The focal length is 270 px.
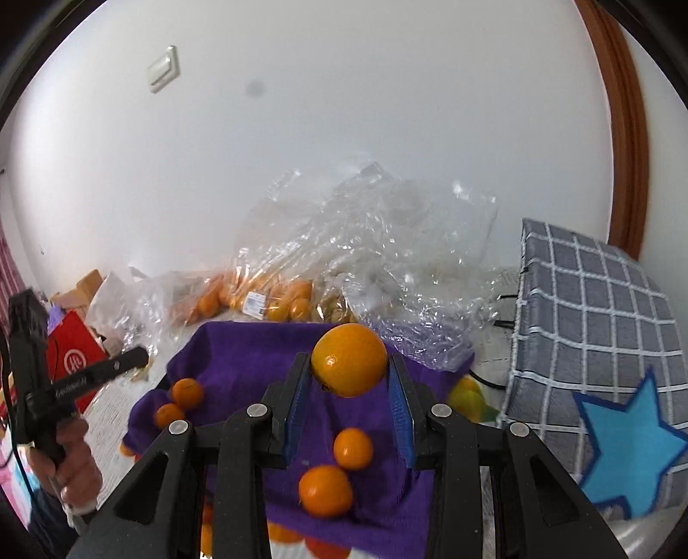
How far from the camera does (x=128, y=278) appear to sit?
2.130ft

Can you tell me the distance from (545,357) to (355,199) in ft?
0.999

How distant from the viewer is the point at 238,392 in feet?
0.921

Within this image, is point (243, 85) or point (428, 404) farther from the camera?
point (243, 85)

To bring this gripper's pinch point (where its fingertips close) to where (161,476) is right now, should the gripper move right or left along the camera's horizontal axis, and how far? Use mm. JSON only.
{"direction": "left", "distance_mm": 53}

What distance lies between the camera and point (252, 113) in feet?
1.127

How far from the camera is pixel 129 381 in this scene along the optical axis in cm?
33.0

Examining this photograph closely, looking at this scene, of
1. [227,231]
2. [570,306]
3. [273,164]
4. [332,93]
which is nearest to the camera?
[570,306]

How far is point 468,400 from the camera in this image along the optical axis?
0.220 m

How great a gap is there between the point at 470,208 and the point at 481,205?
10 mm

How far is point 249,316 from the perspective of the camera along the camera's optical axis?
0.409 meters

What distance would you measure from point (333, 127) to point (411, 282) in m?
0.262

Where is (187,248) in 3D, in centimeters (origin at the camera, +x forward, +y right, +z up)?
(52.5, -37.3, 10.3)

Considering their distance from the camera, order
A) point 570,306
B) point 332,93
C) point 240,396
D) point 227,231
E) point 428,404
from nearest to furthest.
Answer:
point 428,404 → point 570,306 → point 240,396 → point 332,93 → point 227,231

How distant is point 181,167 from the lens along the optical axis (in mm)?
415

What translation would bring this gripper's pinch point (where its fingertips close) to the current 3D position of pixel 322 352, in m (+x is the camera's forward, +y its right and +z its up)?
(-0.015, -0.013, 0.010)

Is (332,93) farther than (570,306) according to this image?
Yes

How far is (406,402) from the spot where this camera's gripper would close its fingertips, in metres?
0.051

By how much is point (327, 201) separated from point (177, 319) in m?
0.329

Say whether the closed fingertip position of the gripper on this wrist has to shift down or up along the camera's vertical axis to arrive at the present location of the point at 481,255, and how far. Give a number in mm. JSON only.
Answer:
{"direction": "up", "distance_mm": 70}

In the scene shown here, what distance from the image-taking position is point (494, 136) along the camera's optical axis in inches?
11.65

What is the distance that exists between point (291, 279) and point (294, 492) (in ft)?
0.992

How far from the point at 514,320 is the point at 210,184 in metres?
0.545

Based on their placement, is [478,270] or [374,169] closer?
[478,270]

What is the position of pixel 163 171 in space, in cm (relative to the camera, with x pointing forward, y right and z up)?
(42.6, -40.4, 26.5)

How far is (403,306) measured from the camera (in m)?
0.279

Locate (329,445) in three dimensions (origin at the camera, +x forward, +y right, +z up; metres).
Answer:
(0.206, -0.018, -0.134)
